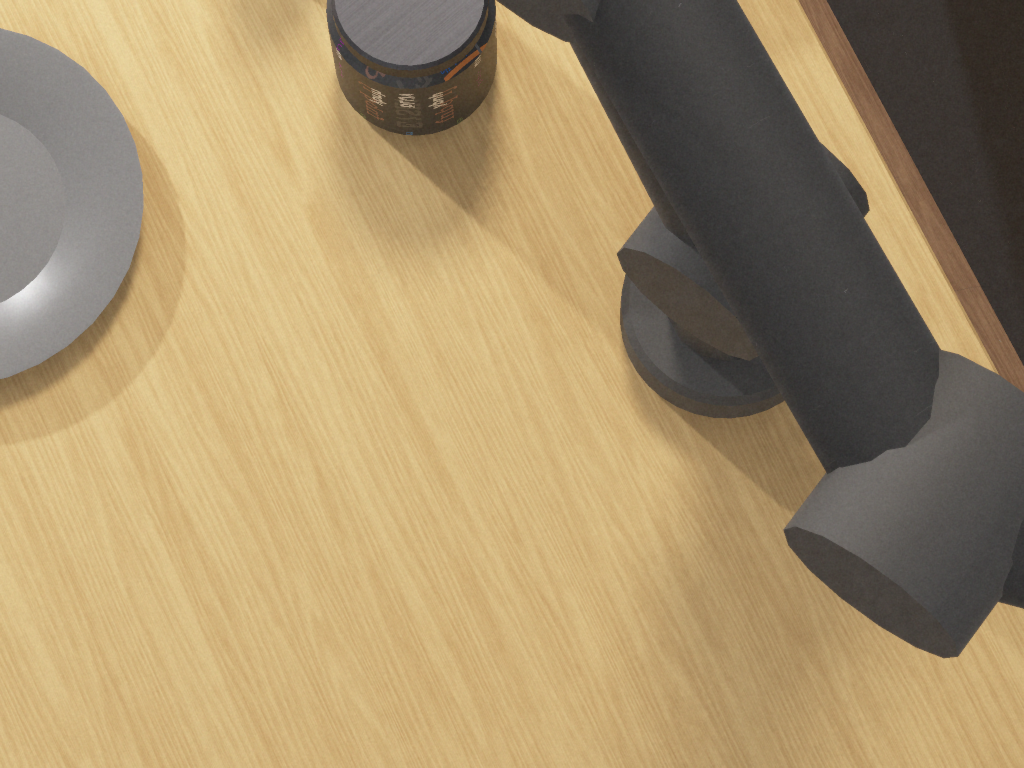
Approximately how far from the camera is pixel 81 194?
1659 mm

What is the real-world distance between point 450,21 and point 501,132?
106 mm

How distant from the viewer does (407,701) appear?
1597 millimetres

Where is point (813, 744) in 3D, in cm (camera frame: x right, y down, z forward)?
(15.6, 18.7, 159.0)

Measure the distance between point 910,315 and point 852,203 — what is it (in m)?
0.051

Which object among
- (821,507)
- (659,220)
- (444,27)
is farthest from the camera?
(444,27)

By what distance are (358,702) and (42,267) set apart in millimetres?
292

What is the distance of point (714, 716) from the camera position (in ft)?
5.229

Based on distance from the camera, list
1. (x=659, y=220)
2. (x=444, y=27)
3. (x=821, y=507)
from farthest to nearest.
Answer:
(x=444, y=27) > (x=659, y=220) > (x=821, y=507)

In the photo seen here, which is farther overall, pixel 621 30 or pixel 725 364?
pixel 725 364

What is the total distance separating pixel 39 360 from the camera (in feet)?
5.339

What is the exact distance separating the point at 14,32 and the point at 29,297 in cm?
14.9

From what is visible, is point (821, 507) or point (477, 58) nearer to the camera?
point (821, 507)

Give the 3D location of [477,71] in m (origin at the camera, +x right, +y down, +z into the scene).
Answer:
(-0.018, -0.165, 1.619)

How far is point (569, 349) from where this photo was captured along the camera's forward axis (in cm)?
164.4

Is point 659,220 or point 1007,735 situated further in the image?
point 1007,735

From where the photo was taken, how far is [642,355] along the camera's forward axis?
5.276ft

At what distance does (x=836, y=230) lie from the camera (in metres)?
1.215

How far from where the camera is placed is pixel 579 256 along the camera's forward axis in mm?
1657

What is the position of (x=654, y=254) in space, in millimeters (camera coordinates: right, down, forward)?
(68, -62, 1456)

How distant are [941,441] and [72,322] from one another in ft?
1.954

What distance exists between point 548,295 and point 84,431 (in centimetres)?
25.9

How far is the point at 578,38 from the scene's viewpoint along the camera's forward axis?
1.243m
